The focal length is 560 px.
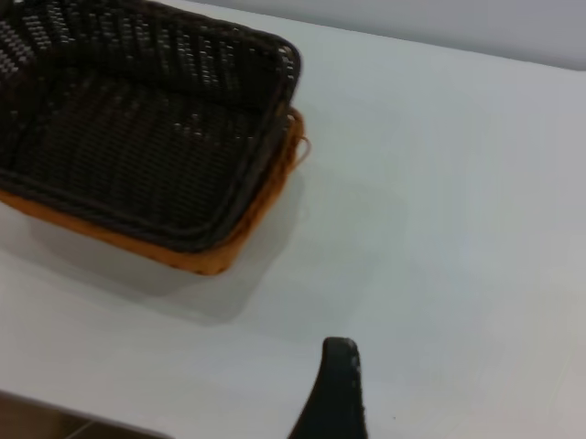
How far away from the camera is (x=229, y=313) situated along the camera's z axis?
51.5cm

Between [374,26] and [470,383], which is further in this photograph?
[374,26]

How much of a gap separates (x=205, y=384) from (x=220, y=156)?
0.223 metres

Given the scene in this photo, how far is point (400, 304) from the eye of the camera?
52.0cm

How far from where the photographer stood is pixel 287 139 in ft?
1.696

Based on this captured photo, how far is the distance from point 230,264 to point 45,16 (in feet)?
1.031

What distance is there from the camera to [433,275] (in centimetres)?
53.6

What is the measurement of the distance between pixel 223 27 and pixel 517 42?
387mm

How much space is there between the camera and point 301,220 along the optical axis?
1.866 feet

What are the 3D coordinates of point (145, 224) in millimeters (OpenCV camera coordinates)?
(-116, 0, 452)

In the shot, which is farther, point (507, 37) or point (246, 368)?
point (507, 37)

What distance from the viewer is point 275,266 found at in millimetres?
541

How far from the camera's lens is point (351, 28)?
2.454 ft

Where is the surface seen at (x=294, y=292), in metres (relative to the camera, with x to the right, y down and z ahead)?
(0.006, 0.064, 0.526)

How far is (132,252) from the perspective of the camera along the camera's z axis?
54.9 cm

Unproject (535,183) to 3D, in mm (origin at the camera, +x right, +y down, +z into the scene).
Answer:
(262, -43, 595)

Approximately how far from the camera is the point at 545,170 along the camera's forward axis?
23.78 inches

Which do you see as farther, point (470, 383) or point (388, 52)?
point (388, 52)

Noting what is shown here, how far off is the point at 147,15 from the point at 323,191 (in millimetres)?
242

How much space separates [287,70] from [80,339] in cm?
30.0

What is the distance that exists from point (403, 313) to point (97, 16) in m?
0.410
